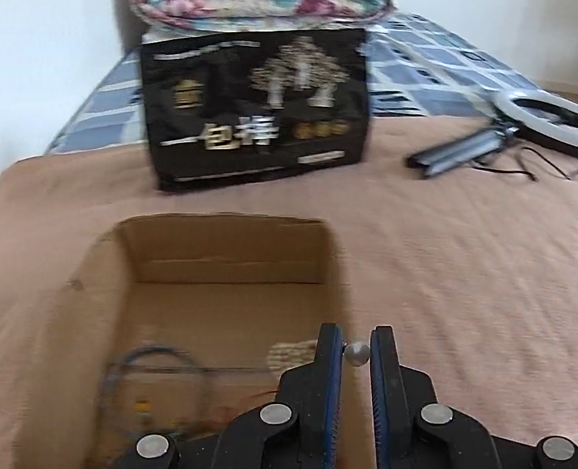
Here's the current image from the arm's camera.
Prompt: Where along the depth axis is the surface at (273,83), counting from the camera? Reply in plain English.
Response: The surface at (273,83) is at a depth of 0.366 m.

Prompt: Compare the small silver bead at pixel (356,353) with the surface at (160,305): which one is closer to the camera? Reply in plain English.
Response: Of the small silver bead at pixel (356,353) and the surface at (160,305), nearest the camera position is the small silver bead at pixel (356,353).

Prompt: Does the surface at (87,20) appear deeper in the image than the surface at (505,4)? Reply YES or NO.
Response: NO.

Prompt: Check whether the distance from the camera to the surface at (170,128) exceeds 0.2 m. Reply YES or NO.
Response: YES.

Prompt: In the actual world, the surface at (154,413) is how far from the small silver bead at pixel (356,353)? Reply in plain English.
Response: The direct distance between the surface at (154,413) and the small silver bead at pixel (356,353) works out to 0.155 m.

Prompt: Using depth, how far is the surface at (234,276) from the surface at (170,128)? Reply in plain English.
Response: The direct distance between the surface at (234,276) and the surface at (170,128) works out to 0.160 m.

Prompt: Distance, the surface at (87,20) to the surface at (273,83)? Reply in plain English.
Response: Measured in 3D, the distance from the surface at (87,20) to the surface at (273,83) is 0.598 m.

